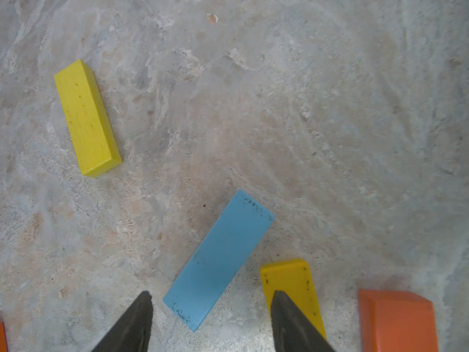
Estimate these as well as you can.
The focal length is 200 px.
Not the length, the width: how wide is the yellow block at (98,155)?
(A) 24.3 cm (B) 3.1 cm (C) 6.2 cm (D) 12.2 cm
B
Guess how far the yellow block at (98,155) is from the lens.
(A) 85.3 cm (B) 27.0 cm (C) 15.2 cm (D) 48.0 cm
C
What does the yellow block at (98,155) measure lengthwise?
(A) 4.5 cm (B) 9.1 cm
B
